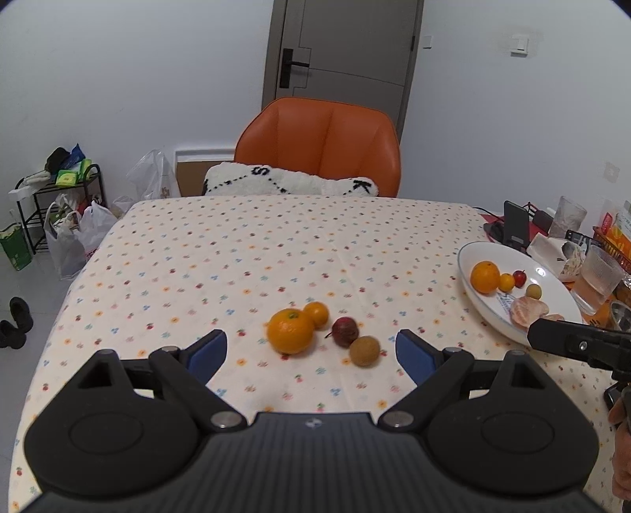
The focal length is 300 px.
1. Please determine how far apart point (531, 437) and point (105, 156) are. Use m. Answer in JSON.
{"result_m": 1.945}
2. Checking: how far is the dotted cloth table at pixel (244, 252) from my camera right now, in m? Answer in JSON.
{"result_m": 0.357}
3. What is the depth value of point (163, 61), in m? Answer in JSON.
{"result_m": 1.143}
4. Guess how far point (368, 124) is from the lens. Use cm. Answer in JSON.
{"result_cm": 74.9}
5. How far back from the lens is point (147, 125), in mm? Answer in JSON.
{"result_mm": 1330}
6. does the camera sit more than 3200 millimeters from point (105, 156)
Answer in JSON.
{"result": false}
